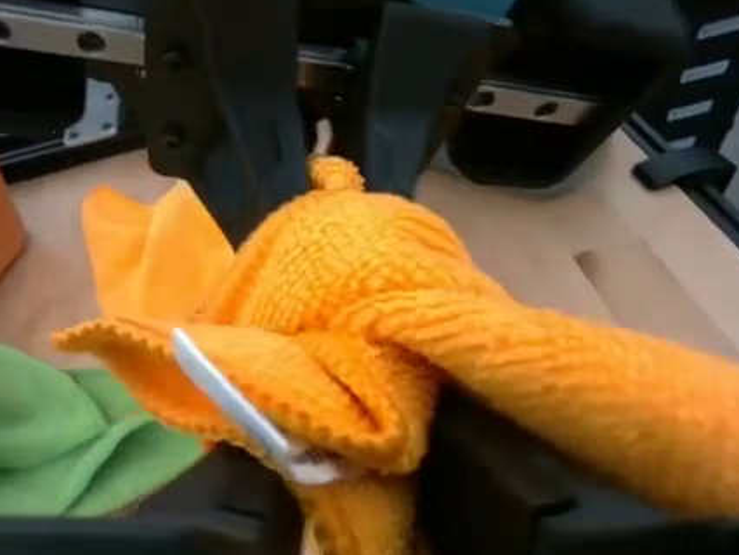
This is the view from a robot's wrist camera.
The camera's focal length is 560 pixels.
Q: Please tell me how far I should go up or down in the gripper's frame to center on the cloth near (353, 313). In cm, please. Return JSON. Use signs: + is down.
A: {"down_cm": -2.6}
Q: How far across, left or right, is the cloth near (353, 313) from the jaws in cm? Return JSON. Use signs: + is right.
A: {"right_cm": -0.4}
